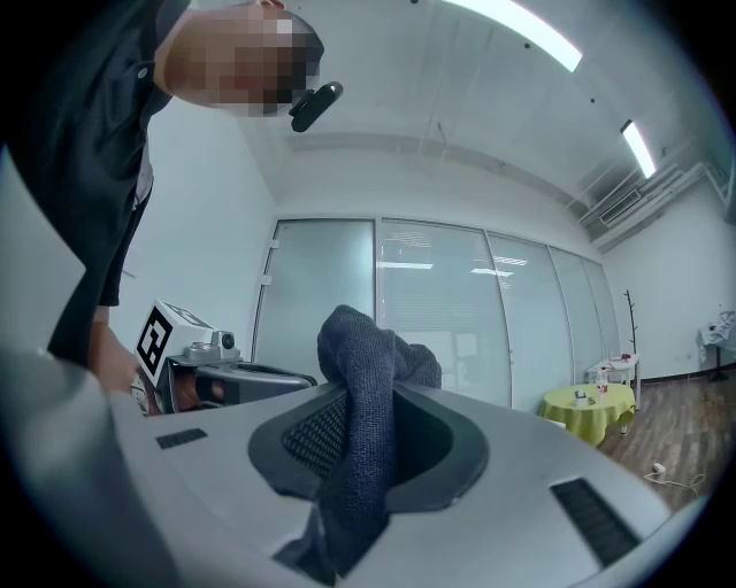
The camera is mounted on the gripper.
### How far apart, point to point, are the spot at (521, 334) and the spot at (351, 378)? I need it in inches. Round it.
About 70 in.

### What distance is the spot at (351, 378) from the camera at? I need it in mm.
About 89 mm.

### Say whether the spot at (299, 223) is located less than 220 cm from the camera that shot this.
Yes.

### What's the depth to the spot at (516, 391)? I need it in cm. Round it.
About 107 cm.

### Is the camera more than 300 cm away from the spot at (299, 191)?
No.

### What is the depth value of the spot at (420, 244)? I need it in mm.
About 1444 mm.

